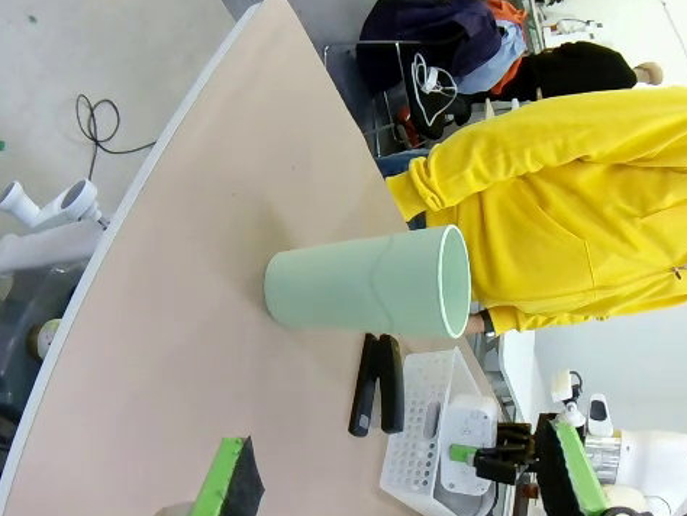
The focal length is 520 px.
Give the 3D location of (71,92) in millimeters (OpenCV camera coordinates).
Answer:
(-697, -435, 1180)

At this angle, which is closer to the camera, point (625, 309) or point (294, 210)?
point (294, 210)

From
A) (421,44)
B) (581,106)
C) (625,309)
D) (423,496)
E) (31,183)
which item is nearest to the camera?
(423,496)

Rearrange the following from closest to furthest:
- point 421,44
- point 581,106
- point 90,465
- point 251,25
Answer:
point 90,465 → point 251,25 → point 581,106 → point 421,44

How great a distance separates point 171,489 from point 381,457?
360 mm

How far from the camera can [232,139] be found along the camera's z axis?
0.424 m

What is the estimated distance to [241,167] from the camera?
0.433 metres

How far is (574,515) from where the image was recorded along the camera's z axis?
0.320 feet

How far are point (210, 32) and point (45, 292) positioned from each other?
3.874 ft

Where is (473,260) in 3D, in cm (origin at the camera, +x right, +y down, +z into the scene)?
(23.7, 0.2, 93.6)

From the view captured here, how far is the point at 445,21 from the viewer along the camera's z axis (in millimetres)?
2117

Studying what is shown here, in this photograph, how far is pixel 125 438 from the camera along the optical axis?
0.302 m

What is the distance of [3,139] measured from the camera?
1.011 m

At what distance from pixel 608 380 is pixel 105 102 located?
3.441 metres

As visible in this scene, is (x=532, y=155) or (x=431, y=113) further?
(x=431, y=113)

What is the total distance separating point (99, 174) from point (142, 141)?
19.1 centimetres

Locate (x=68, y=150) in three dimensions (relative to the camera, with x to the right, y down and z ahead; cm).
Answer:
(-68.6, -27.9, 117.3)

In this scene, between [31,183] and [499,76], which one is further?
[499,76]

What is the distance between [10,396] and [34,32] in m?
0.899

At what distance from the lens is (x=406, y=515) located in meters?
0.692

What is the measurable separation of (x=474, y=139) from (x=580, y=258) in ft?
0.907

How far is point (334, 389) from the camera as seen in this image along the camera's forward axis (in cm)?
54.0

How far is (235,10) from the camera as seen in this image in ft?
5.835
